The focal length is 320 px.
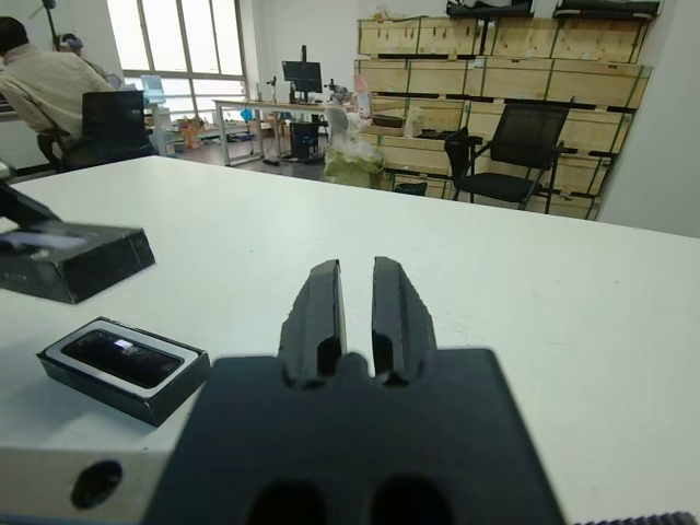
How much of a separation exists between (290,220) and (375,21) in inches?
122.40

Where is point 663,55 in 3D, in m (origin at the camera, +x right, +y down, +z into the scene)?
(1.705, -1.275, 1.746)

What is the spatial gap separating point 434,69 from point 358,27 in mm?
829

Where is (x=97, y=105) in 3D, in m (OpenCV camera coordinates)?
(-1.557, -1.035, 1.879)

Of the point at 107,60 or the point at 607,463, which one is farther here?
the point at 107,60

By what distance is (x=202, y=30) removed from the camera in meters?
4.568

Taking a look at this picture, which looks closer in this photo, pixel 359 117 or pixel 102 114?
pixel 102 114

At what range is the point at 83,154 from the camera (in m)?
1.937

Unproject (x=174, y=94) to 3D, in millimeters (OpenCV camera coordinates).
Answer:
(-2601, -2590, 4481)

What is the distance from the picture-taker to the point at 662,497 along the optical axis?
16.7 centimetres

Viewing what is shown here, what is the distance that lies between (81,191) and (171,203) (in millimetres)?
213

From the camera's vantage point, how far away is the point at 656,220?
2011 millimetres

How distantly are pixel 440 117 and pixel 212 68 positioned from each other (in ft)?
13.230

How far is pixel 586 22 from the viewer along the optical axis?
2.170m

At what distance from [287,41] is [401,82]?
2.462 meters

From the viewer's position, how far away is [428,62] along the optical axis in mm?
2676

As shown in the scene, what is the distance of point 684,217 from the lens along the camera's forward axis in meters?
1.937

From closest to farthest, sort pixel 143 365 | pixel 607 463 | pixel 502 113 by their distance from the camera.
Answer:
pixel 607 463 → pixel 143 365 → pixel 502 113

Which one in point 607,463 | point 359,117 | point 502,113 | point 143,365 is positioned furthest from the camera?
point 359,117

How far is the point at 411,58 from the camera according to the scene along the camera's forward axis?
107.50 inches

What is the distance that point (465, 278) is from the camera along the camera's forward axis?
373 millimetres

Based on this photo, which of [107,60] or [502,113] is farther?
[107,60]

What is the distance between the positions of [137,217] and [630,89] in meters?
2.720
